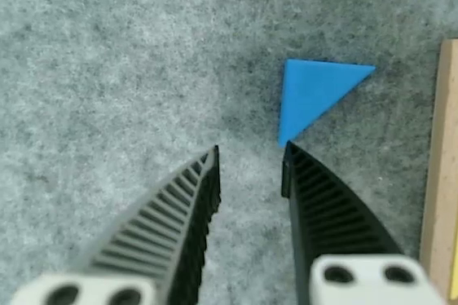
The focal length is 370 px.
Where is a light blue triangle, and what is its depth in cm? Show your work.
Pixel: (314, 94)
Opposite edges: (287, 58), (329, 108)
Apparent size = √((329 - 287)² + (108 - 58)²) = 65 px
Physical size ≈ 2.3 cm
Depth = focal length · physical size / apparent size = 370 · 2.3 / 65 = 13.1 cm
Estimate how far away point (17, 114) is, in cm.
13.1
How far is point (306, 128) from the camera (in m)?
0.140
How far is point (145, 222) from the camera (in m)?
0.090
